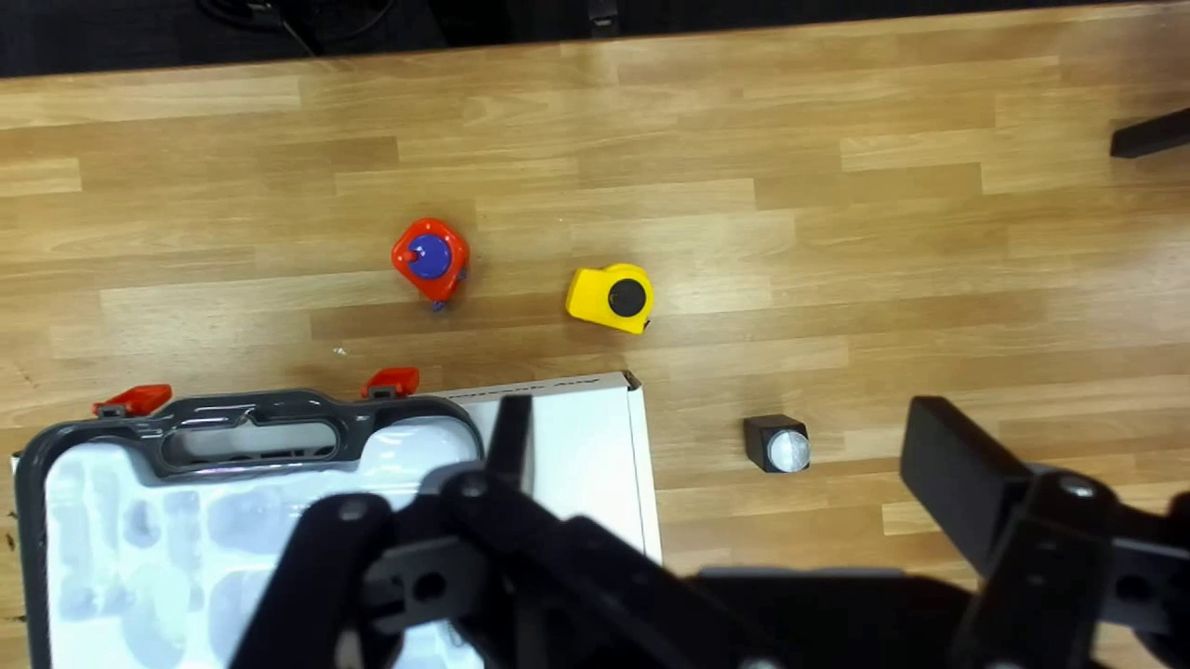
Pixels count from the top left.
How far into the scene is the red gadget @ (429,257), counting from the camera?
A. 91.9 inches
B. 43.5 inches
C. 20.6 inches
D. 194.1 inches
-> C. 20.6 inches
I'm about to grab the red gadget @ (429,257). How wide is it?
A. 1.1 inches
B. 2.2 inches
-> B. 2.2 inches
